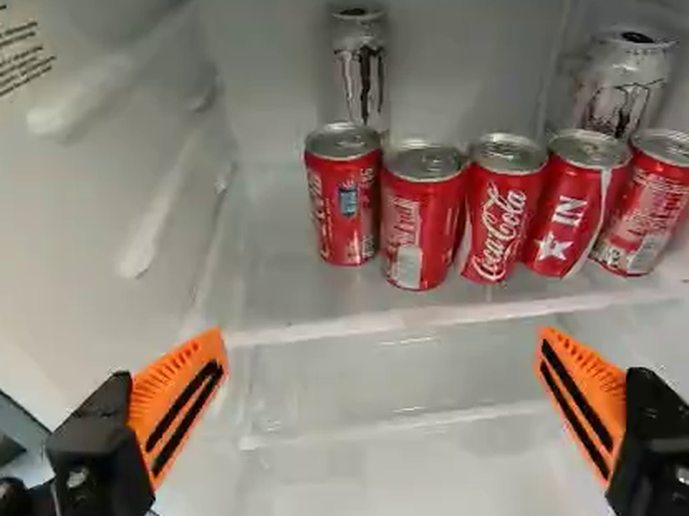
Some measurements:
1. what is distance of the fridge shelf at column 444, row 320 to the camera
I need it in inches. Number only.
11.3
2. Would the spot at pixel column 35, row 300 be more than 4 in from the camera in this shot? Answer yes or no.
Yes
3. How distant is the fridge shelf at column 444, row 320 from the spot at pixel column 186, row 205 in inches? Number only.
8.4
